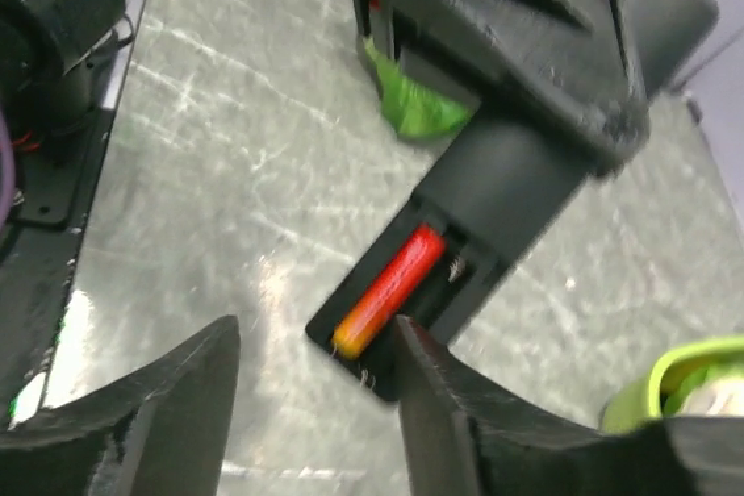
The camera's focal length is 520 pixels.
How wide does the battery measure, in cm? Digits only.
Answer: 1.1
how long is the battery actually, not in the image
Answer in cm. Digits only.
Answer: 4.6
